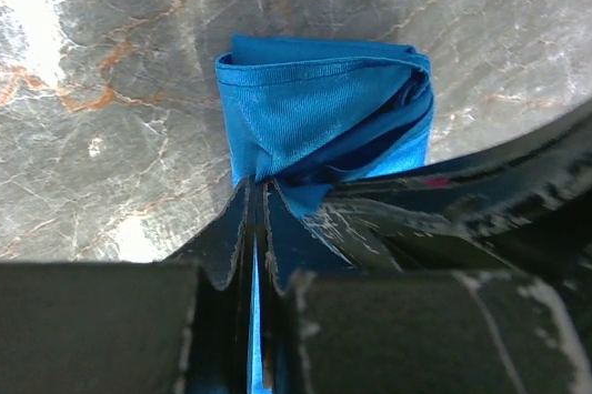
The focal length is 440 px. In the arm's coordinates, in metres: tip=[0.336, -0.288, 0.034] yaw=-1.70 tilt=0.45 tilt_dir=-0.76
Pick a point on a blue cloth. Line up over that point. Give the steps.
Blue cloth: pixel (323, 113)
Where the gripper would land: (241, 151)
Error right in the image ≈ 0.021 m
Error up in the image ≈ 0.028 m
Image right, in the arm's axes = (cos(yaw), sin(yaw)) = (cos(-1.70), sin(-1.70)) = (-0.129, -0.992)
Image up, in the arm's axes = (-sin(yaw), cos(yaw)) = (0.992, -0.129)
Move = error right * image right + error up * image up = 0.021 * (-0.129, -0.992) + 0.028 * (0.992, -0.129) = (0.025, -0.024) m
New position = tip + move = (0.336, -0.288) + (0.025, -0.024) = (0.361, -0.312) m
Distance to move = sqrt(0.025^2 + (-0.024)^2) = 0.035 m
Lined up before moving (within 0.02 m)? 0.035 >= 0.02, so no
